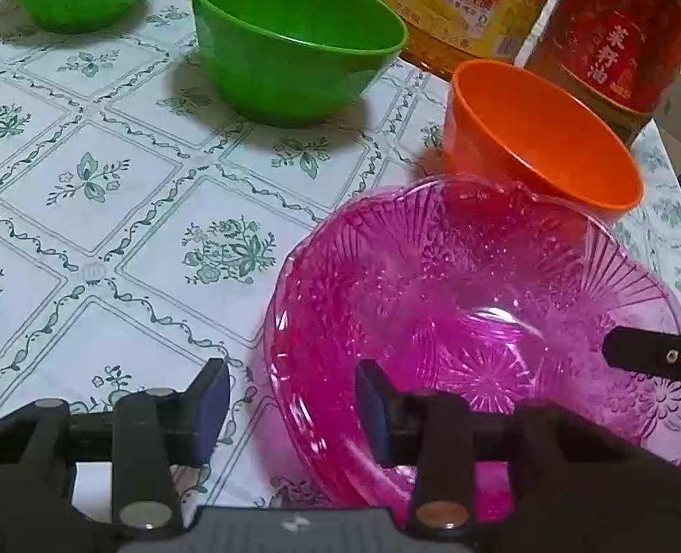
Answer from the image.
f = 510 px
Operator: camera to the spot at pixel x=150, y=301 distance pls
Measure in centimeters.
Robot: I'd estimate 21.6cm.
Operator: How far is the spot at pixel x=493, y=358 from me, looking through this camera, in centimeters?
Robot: It's 23.6cm away.
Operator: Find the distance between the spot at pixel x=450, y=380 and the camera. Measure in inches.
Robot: About 8.8in from the camera.
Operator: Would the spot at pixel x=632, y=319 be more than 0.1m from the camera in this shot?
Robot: Yes
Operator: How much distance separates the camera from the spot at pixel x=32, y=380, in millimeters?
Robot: Looks like 173mm.
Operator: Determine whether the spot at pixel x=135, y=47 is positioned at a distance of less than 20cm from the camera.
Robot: No
